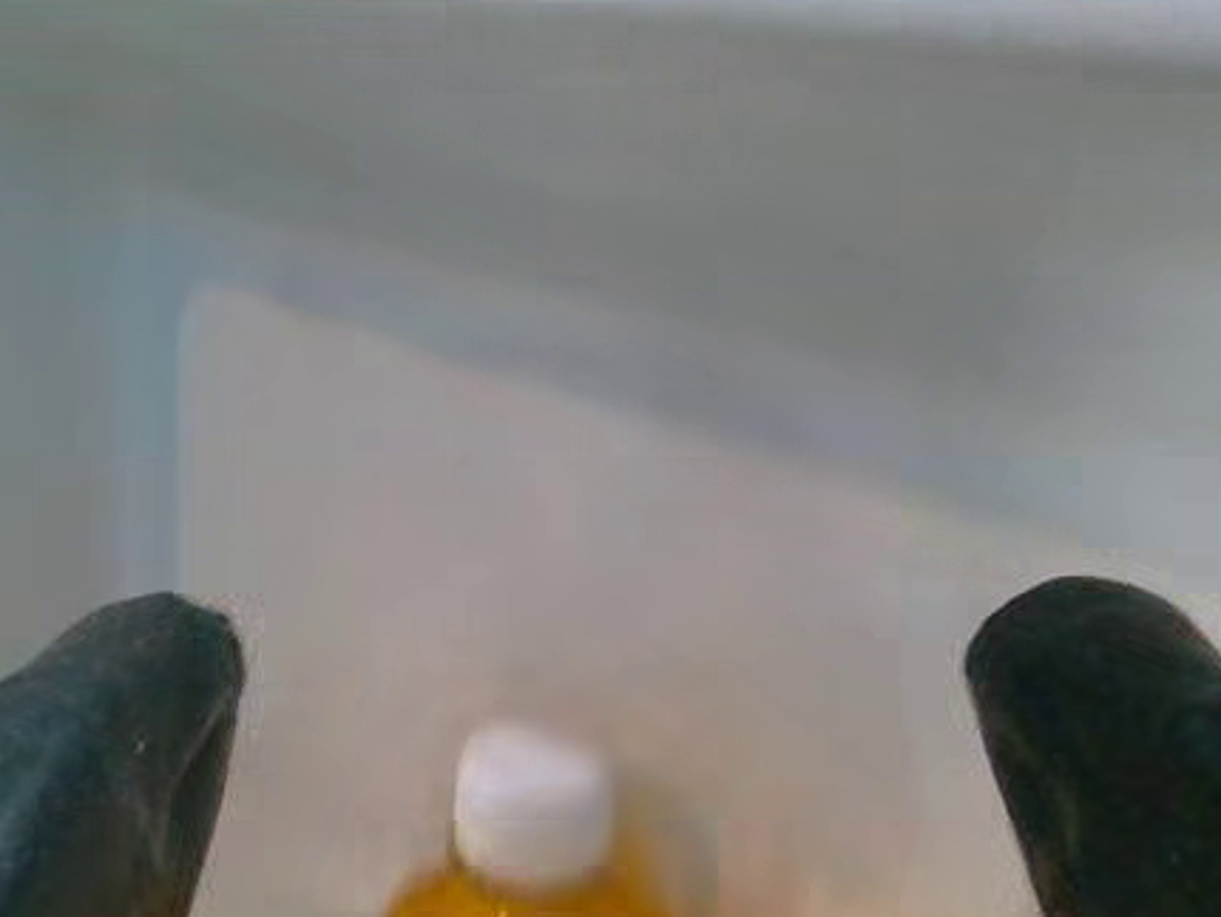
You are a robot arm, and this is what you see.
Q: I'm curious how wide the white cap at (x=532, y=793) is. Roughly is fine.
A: 0.03m.
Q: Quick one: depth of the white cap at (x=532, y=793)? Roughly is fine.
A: 0.20m.
